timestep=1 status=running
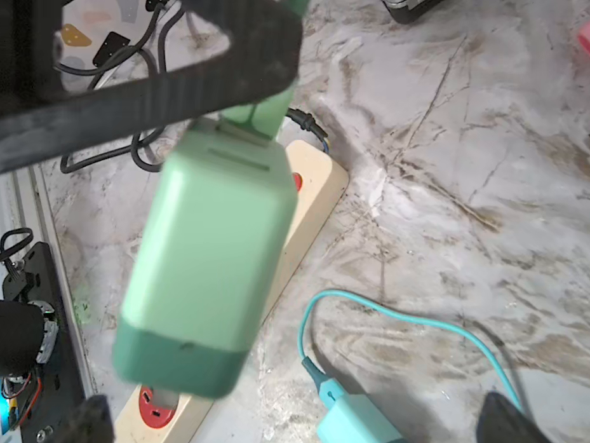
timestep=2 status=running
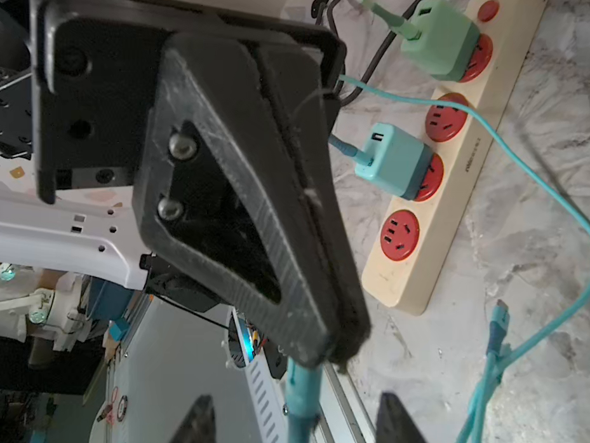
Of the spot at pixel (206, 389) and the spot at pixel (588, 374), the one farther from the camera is the spot at pixel (206, 389).
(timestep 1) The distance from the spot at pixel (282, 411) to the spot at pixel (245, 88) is 258 millimeters.
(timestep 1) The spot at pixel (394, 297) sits 281 millimeters from the camera.
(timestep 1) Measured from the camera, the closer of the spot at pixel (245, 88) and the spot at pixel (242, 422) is the spot at pixel (245, 88).
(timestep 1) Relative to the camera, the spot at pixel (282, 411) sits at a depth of 299 millimeters.
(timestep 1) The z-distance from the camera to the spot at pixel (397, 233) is 290 millimeters.
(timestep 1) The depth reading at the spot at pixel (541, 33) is 274 millimeters.
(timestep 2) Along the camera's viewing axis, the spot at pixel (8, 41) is 200 millimeters out.
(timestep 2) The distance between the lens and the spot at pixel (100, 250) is 389 millimeters.
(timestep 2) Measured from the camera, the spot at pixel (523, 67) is 304 millimeters away.
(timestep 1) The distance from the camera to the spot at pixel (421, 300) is 272 millimeters.
